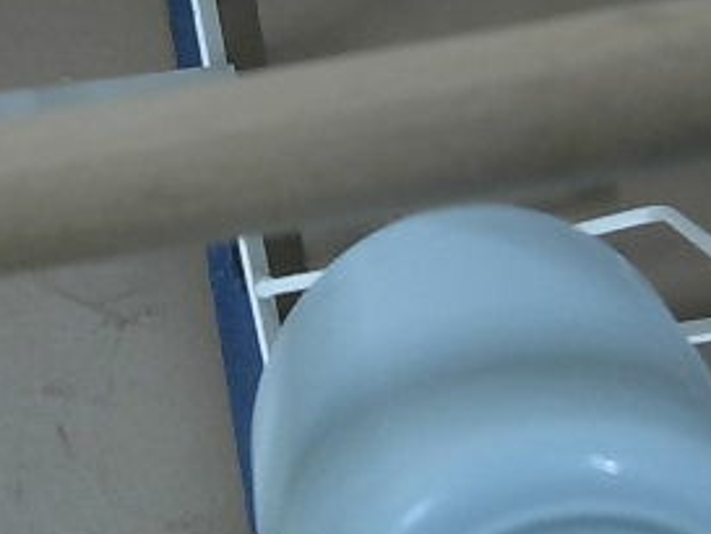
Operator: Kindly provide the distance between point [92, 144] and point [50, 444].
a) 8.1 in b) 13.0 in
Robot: a) 8.1 in
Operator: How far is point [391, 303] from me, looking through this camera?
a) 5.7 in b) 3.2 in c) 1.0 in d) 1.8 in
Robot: a) 5.7 in
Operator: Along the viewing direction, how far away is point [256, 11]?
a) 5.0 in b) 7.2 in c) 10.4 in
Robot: c) 10.4 in
